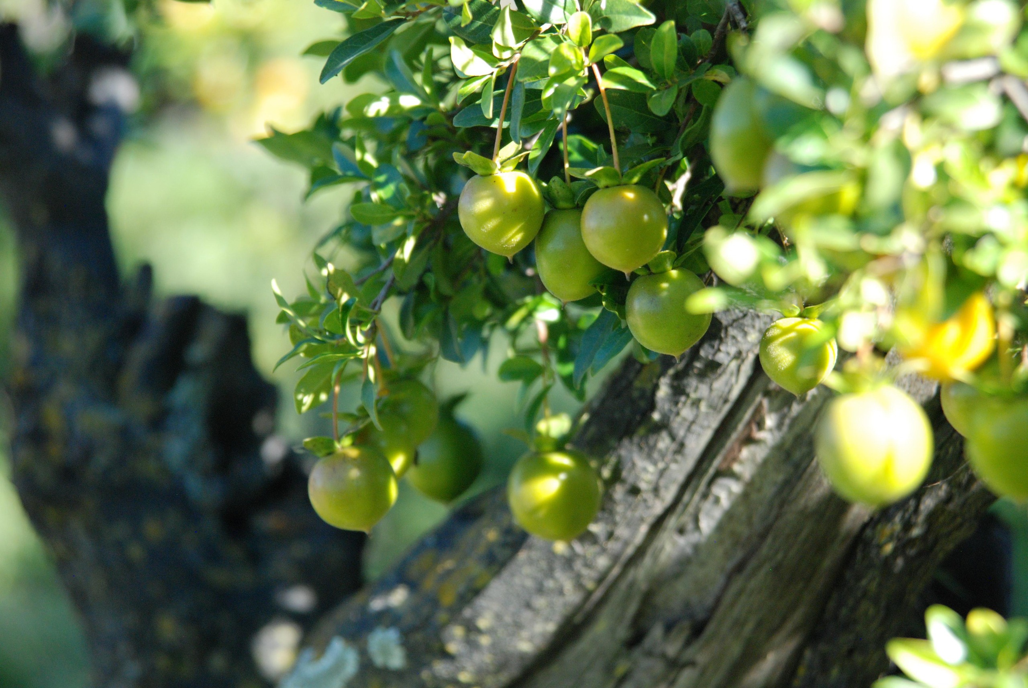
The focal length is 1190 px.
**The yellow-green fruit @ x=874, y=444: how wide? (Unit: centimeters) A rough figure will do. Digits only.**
2

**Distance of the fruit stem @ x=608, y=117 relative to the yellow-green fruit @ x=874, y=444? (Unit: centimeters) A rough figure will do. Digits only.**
10

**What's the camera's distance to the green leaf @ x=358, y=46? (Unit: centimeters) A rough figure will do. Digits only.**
32

